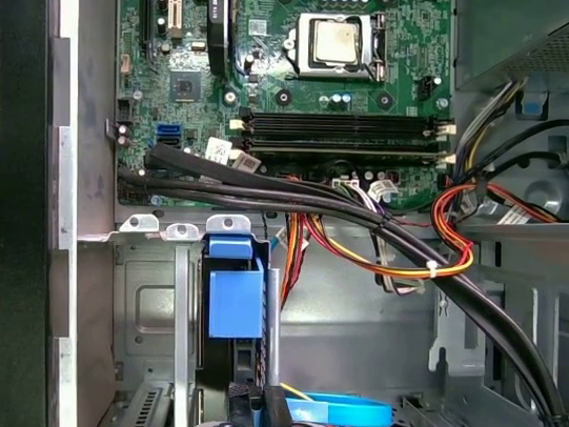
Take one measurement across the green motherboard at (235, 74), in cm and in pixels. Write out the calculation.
Actual size ≈ 24.4 cm
Opposite edges: (118, 74), (449, 74)
Size in pixels = 449 − 118 = 331 px
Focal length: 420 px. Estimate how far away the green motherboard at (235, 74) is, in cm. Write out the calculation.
Depth = focal length × actual size / size in pixels = 420 × 24.4 / 331 = 31.0 cm
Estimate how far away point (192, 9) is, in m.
0.299
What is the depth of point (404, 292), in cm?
28.0
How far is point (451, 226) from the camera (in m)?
0.290
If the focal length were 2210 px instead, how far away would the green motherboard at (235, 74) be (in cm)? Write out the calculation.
Depth = focal length × actual size / size in pixels = 2210 × 24.4 / 331 = 162.9 cm
